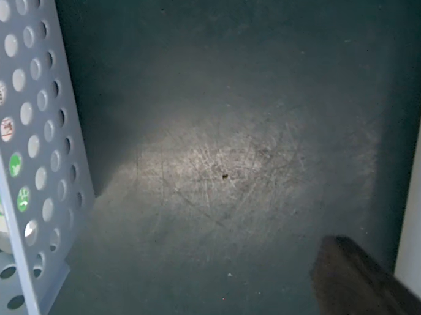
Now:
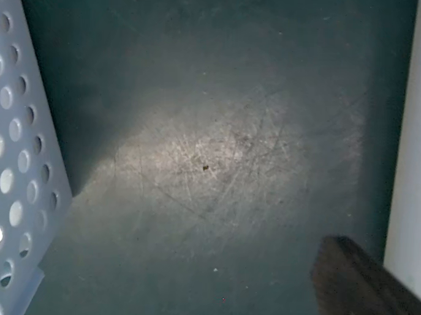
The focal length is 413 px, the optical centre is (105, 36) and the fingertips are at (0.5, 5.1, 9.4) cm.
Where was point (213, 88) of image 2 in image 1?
[236, 101]
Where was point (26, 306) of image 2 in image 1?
[54, 297]
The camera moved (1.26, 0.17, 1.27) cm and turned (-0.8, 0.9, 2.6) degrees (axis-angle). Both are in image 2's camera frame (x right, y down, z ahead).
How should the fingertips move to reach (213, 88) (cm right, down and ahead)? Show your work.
In image 1: (236, 101)
Lens distortion: small
With the camera's turn undone = (236, 101) rotated by (0.8, -0.9, -2.6) degrees = (231, 89)
Shift in x = 231 - 213 = 18 px
Pixels from centre = 231 - 105 = 126 px
Depth = (focal length · move right - pixels from centre · move ahead) / shift = (413 · 1.26 - 126 · 1.27) / 18 = (520.38 - 160.02) / 18 = 360.36 / 18 = 20.0 cm
Right of the camera ≈ 5.2 cm
Down from the camera ≈ 2.3 cm
Offset = (right, down, depth) - fingertips = (5.2, 2.3, 20.0) - (0.5, 5.1, 9.4) = (4.7, -2.8, 10.6) cm
Between the fingers? no
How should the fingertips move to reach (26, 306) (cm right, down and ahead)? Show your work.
In image 1: (54, 297)
Lens distortion: small
With the camera's turn undone = (54, 297) rotated by (0.8, -0.9, -2.6) degrees = (60, 292)
Shift in x = 60 - 26 = 34 px
Pixels from centre = 60 - 105 = -45 px
Depth = (focal length · move right - pixels from centre · move ahead) / shift = (413 · 1.26 - (-45) · 1.27) / 34 = (520.38 - (-57.15)) / 34 = 577.53 / 34 = 17.0 cm
Right of the camera ≈ -3.3 cm
Down from the camera ≈ 10.4 cm
Offset = (right, down, depth) - fingertips = (-3.3, 10.4, 17.0) - (0.5, 5.1, 9.4) = (-3.8, 5.3, 7.6) cm
Between the fingers? no
